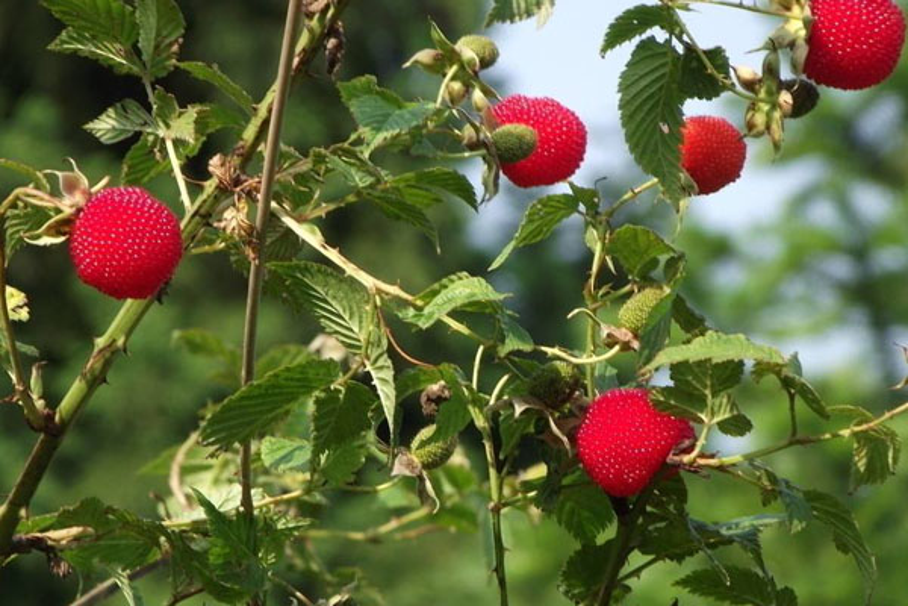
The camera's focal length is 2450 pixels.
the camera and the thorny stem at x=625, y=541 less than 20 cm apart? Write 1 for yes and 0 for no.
0

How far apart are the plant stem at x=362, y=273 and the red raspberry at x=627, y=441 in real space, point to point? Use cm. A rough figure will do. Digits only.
7

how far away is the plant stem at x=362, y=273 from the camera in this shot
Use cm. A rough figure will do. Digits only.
51

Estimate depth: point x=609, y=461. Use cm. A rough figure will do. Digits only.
50

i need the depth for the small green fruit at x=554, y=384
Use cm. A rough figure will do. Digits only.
51

